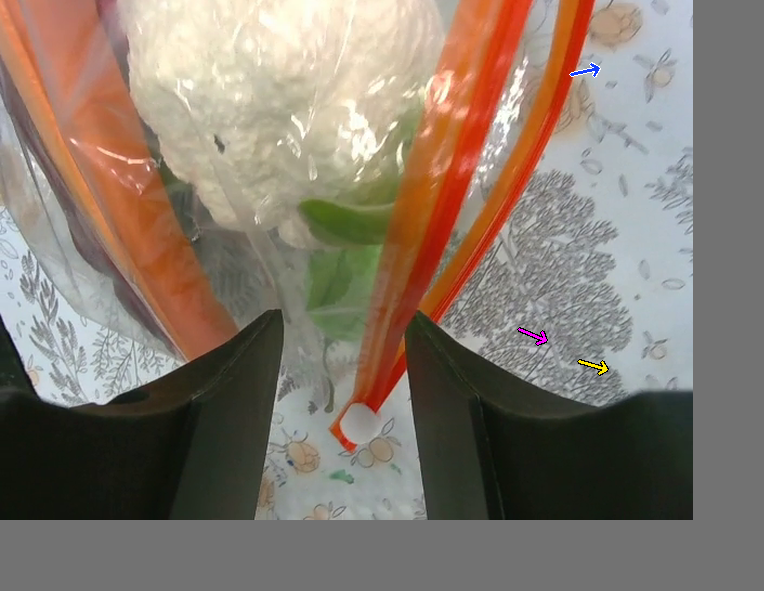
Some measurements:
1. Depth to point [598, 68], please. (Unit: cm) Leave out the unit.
18.2
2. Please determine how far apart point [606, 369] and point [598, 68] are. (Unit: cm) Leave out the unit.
13.1
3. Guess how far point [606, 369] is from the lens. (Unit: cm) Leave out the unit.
18.6
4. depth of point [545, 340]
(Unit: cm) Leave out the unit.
19.2
